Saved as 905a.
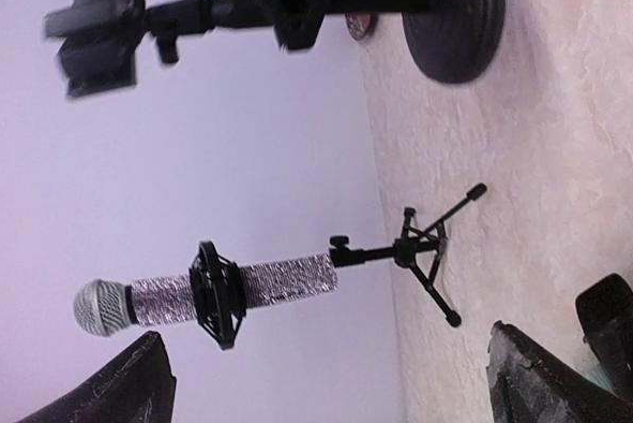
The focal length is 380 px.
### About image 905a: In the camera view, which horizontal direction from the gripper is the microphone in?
left

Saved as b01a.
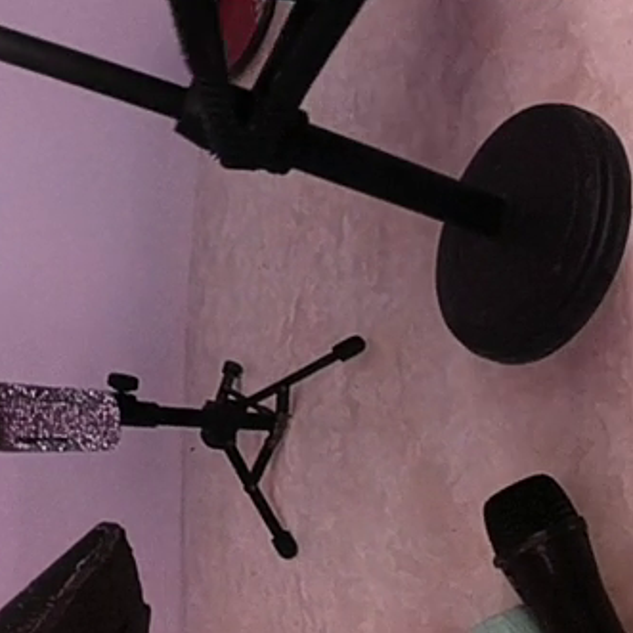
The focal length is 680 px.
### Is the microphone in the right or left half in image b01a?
right

